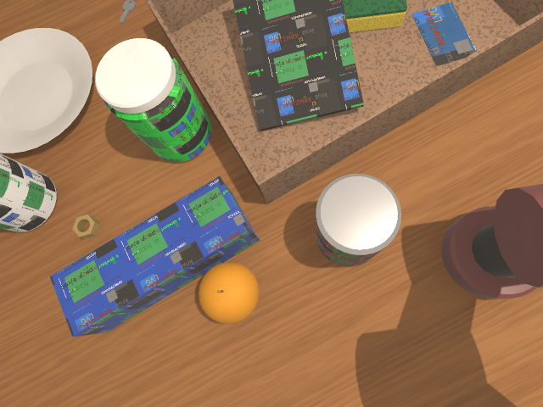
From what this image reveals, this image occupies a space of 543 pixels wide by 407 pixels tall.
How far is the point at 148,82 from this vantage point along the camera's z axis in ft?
1.13

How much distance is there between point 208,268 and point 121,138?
222 millimetres

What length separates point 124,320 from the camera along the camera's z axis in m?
0.42

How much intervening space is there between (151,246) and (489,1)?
1.725 feet

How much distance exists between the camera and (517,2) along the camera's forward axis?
0.45 m

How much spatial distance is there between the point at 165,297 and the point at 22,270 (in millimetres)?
194

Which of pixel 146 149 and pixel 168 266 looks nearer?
pixel 168 266

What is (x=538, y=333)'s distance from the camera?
37.3cm

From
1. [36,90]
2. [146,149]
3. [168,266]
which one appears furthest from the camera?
[36,90]

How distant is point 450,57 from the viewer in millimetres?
462

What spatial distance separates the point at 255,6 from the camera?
0.45 metres

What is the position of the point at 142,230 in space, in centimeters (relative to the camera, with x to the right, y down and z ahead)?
(-13.6, 2.8, 38.2)

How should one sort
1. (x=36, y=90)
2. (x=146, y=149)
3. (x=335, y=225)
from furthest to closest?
1. (x=36, y=90)
2. (x=146, y=149)
3. (x=335, y=225)

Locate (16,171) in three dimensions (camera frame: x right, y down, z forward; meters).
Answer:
(-0.290, -0.036, 0.413)

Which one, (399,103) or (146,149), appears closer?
(399,103)

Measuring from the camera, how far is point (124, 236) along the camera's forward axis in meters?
0.38

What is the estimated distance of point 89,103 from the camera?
51.3 centimetres

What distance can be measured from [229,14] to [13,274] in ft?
1.48

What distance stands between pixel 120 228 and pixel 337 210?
0.936ft

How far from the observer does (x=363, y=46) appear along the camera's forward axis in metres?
0.48

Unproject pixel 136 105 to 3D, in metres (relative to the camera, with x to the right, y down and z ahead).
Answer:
(-0.127, -0.092, 0.341)

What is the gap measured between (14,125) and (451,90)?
0.58 meters
